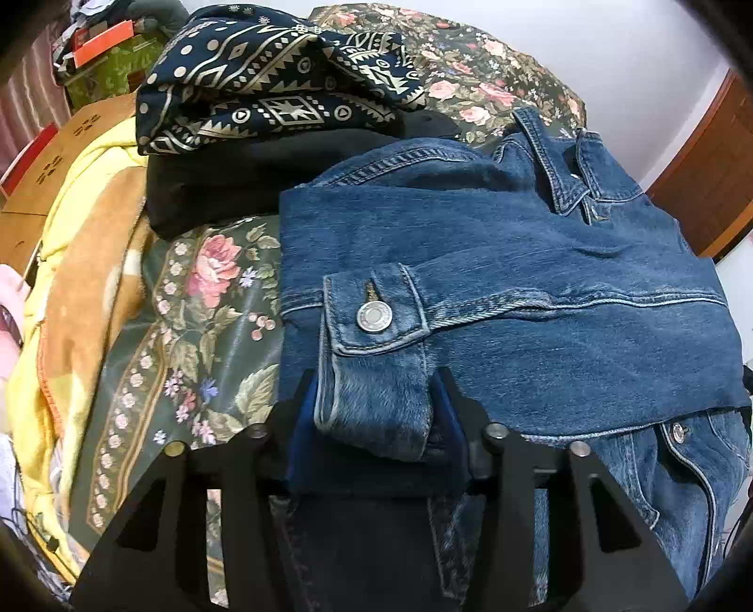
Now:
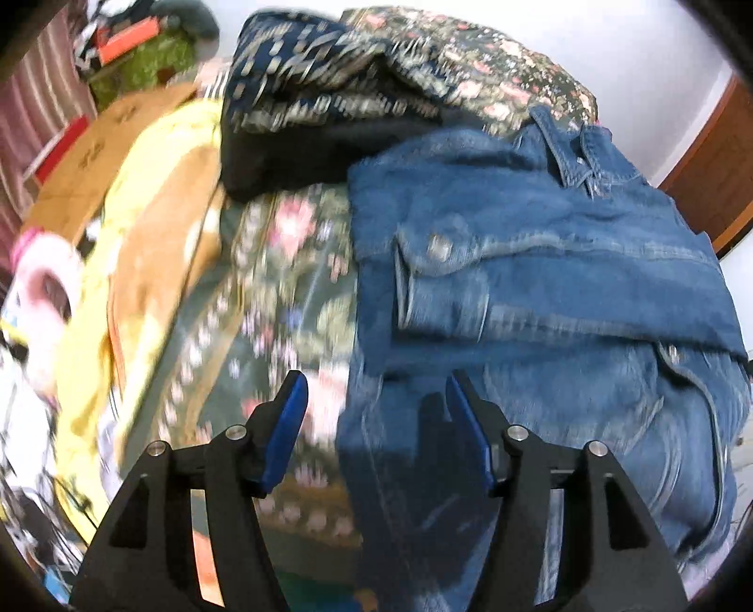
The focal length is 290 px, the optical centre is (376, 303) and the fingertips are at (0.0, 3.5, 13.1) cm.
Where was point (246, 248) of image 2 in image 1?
[168, 294]
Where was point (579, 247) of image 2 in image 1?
[574, 303]
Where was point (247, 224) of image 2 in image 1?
[172, 264]
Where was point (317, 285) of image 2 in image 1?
[239, 342]
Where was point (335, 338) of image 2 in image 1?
[256, 413]
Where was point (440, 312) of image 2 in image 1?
[374, 412]
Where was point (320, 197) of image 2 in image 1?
[247, 231]
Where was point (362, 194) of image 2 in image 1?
[294, 227]
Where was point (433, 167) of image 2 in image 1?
[387, 188]
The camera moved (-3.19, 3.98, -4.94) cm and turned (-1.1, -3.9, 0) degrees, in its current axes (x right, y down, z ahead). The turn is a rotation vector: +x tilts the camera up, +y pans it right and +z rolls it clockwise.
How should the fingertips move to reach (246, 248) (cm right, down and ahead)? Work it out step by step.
Same point in image 1: (168, 294)
Lens distortion: too large to triangulate
Depth by eye ≈ 25.0 cm
Right of the camera ≈ -12.3 cm
Down from the camera ≈ -5.2 cm
Offset = (right, down, depth) - fingertips = (-12.3, -5.2, 25.0) - (0.0, 3.5, 13.1) = (-12.3, -8.7, 11.9) cm
Between the fingers? no
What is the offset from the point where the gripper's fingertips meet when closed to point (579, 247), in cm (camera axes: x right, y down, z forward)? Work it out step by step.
Same point in image 1: (574, 303)
Lens distortion: too large to triangulate
Depth by eye ≈ 18.5 cm
Right of the camera ≈ 16.0 cm
Down from the camera ≈ -4.4 cm
Offset = (right, down, depth) - fingertips = (16.0, -4.4, 18.5) - (0.0, 3.5, 13.1) = (16.0, -7.9, 5.4) cm
Between the fingers? no
